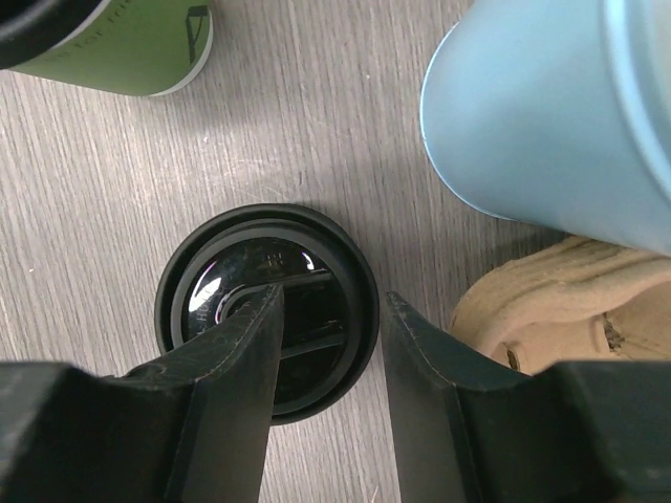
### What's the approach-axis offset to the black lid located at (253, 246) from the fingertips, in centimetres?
1.6

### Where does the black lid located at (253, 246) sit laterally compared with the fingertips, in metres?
0.028 left

